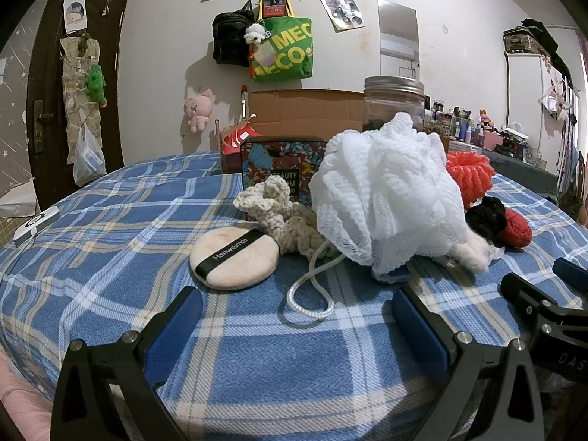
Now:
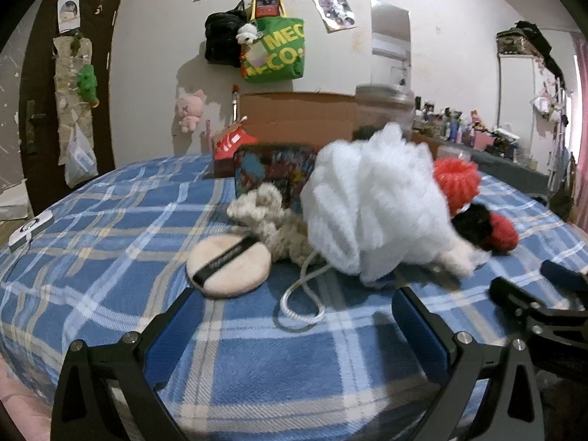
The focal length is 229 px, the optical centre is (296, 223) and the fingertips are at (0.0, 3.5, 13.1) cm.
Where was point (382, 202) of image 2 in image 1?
[394, 188]
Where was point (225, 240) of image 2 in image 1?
[230, 233]
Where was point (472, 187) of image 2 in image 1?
[485, 179]
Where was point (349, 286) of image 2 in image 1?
[360, 281]
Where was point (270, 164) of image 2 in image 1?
[278, 156]
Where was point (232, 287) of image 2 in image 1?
[237, 280]
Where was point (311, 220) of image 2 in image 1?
[321, 208]
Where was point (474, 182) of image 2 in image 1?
[487, 175]
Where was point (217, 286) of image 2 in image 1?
[221, 279]
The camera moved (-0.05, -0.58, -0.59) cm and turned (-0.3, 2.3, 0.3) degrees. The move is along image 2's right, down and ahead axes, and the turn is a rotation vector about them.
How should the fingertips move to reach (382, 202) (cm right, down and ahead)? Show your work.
Match in image 1: (394, 188)
Lens distortion: too large to triangulate
Depth ~ 10.0 cm
Right of the camera ~ 3.9 cm
Down from the camera ~ -1.0 cm
From the fingertips = (right, down, depth) - fingertips = (3.9, -1.0, 10.0) - (0.0, 3.5, 13.1) = (3.9, -4.5, -3.1) cm
Between the fingers? no
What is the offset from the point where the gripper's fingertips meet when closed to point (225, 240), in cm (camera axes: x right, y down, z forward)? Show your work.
Match in image 1: (230, 233)
Lens distortion: small
With the camera's turn undone = (230, 233) rotated by (0.3, -2.3, -0.3) degrees = (220, 232)
Parallax in y = 232 - 240 = -8 px, too small to triangulate
Depth ~ 15.1 cm
Right of the camera ~ -4.9 cm
Down from the camera ~ 1.2 cm
From the fingertips = (right, down, depth) - fingertips = (-4.9, 1.2, 15.1) - (0.0, 3.5, 13.1) = (-4.9, -2.3, 2.0) cm
Between the fingers? no
